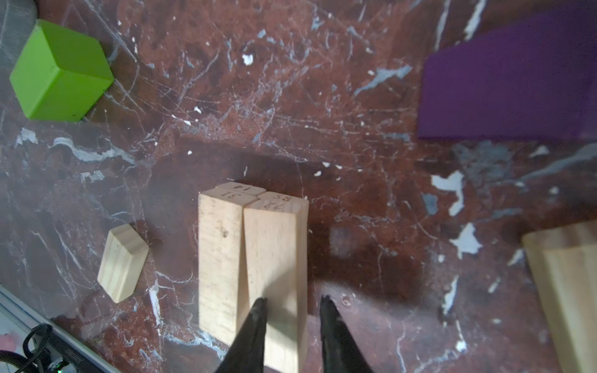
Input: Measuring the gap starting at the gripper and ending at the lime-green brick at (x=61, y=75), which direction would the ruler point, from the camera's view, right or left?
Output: Left.
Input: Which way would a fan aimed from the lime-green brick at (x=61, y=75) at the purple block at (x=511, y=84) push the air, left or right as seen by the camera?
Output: Right.
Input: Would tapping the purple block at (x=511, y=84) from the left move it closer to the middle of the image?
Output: No.
